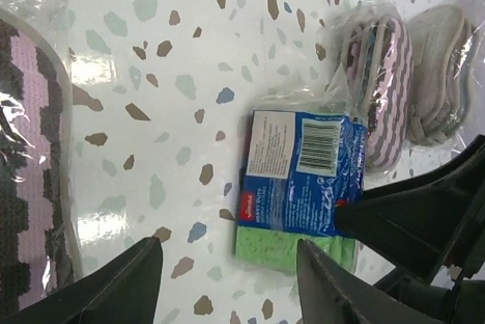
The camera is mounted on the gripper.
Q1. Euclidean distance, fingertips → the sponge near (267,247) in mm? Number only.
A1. 159

